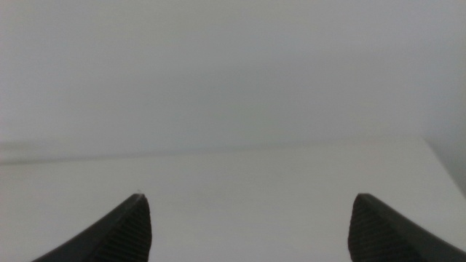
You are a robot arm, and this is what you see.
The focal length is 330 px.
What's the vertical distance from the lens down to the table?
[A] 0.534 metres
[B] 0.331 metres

B

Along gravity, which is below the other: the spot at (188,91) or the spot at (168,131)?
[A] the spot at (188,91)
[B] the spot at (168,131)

B

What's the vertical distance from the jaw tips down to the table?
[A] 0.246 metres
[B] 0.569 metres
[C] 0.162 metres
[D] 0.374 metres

A

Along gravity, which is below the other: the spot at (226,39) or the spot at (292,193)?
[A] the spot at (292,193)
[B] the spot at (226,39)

A

